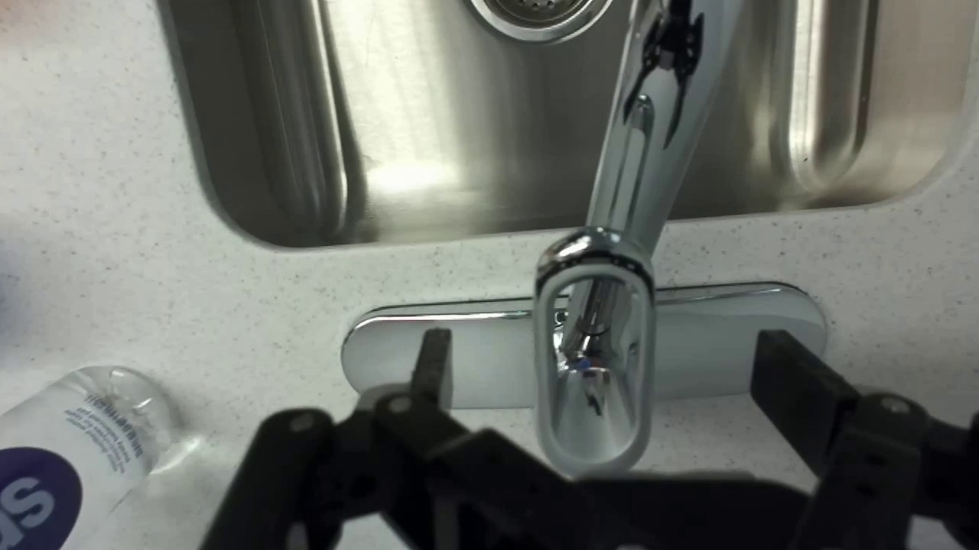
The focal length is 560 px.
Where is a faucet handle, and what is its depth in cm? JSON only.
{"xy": [593, 348], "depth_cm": 20.7}
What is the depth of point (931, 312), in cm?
29.2
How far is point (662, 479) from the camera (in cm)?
9.7
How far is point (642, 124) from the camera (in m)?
0.16
